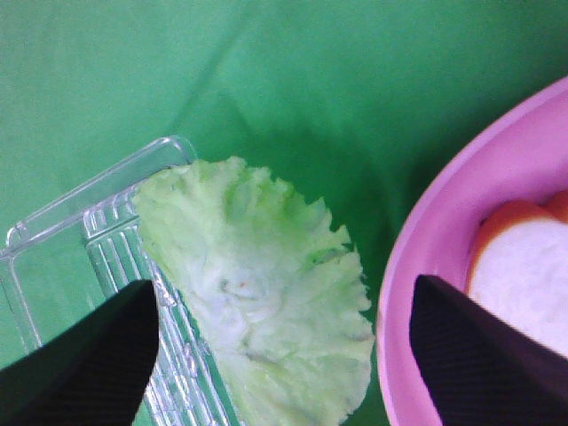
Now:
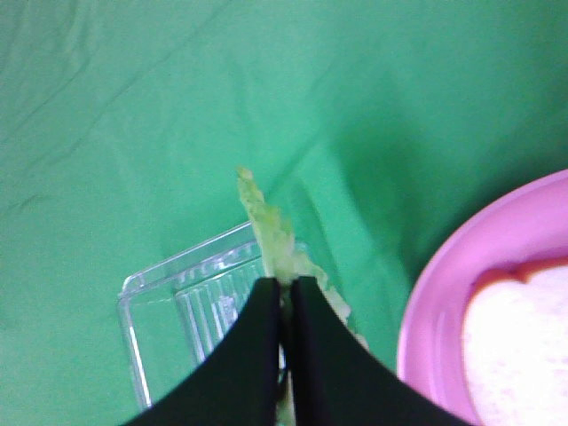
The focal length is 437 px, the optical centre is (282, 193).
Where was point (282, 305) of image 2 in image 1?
on the gripper
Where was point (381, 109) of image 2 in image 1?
out of view
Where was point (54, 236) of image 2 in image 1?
out of view
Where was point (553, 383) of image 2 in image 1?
out of view
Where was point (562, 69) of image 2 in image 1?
out of view
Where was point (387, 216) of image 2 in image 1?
[352, 128]
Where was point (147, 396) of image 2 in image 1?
hidden
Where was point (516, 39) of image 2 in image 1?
out of view
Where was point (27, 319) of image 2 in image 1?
out of view
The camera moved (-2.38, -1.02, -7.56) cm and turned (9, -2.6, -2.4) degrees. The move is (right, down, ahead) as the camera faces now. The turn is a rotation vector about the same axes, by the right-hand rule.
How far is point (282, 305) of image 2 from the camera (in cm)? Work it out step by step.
In image 1: it moves with the camera, so can't triangulate
Estimated depth ~ 11.2 cm
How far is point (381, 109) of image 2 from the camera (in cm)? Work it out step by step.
In image 1: out of view, so can't triangulate
Estimated depth ~ 26.7 cm
